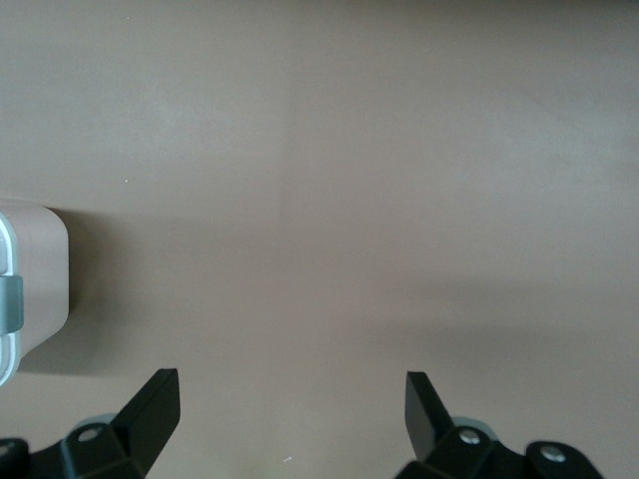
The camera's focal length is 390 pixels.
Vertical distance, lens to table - 562 mm
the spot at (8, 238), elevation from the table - 143 mm
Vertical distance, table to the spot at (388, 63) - 0 mm
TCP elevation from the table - 409 mm
